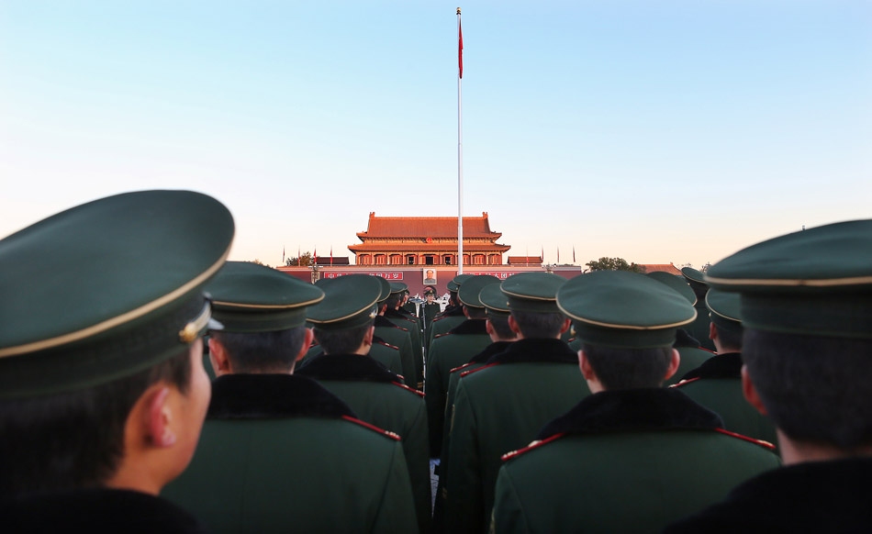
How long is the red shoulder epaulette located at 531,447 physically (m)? 0.132
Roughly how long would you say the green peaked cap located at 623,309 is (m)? 0.284
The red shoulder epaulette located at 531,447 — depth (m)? 1.093
